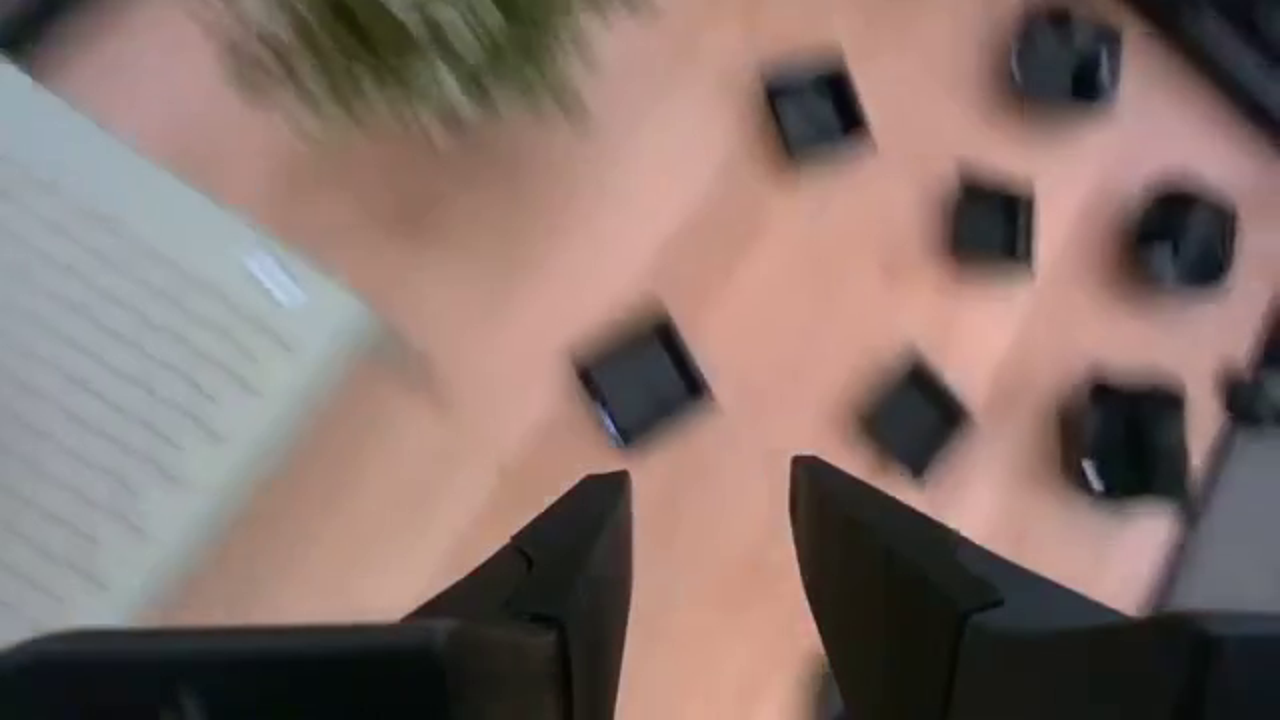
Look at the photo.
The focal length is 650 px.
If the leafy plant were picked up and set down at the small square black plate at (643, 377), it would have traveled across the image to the right.
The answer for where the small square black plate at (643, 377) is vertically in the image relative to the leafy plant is down.
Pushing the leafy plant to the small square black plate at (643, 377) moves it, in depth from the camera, farther
